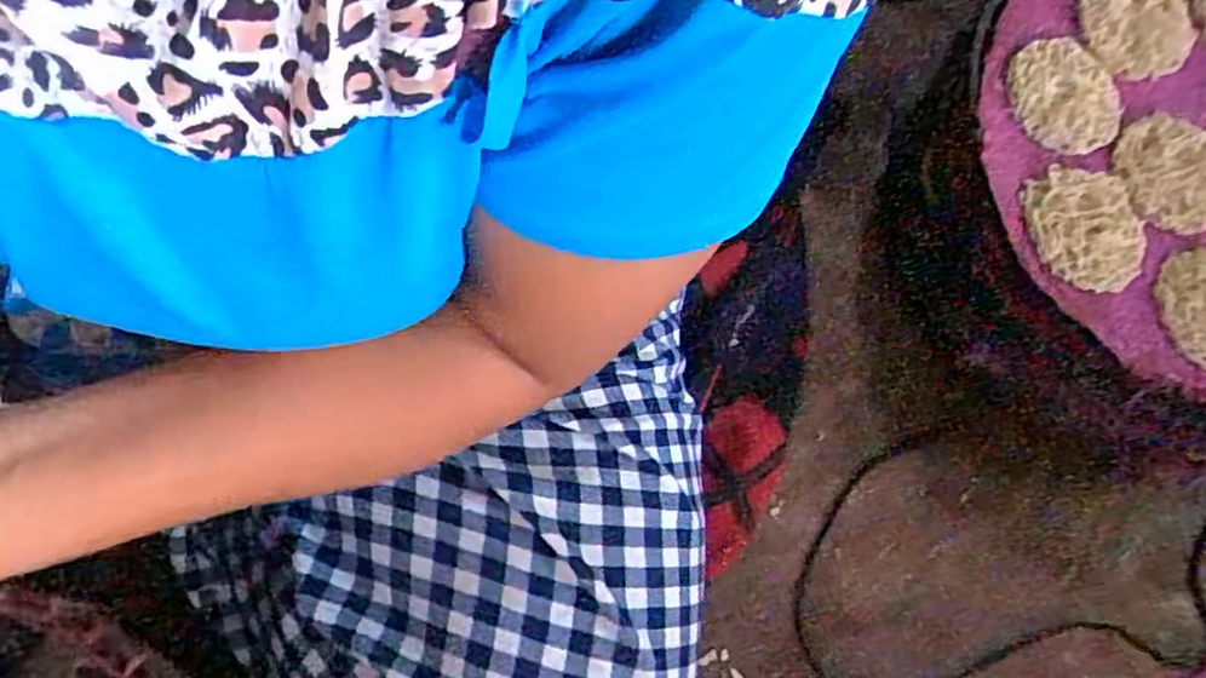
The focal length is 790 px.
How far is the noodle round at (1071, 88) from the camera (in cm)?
49.7
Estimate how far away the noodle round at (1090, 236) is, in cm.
47.5
